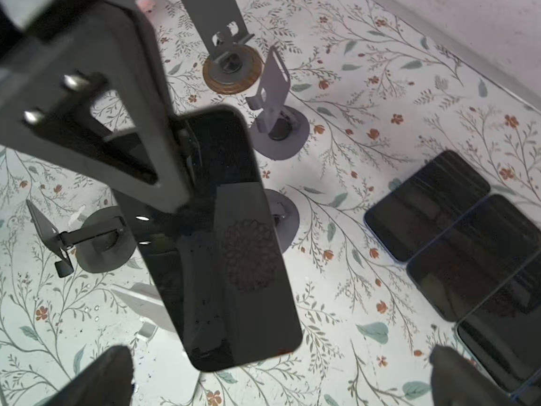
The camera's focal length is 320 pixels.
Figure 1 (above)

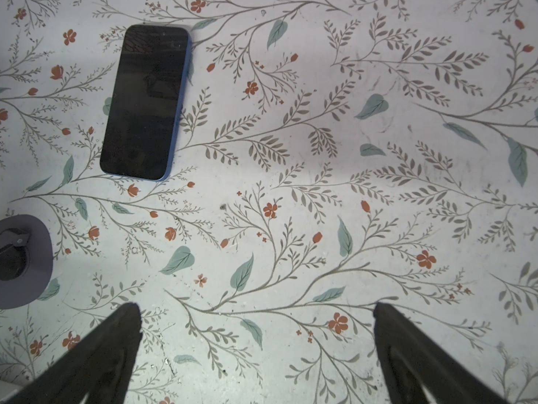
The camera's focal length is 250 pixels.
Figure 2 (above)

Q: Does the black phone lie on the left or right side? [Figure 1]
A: right
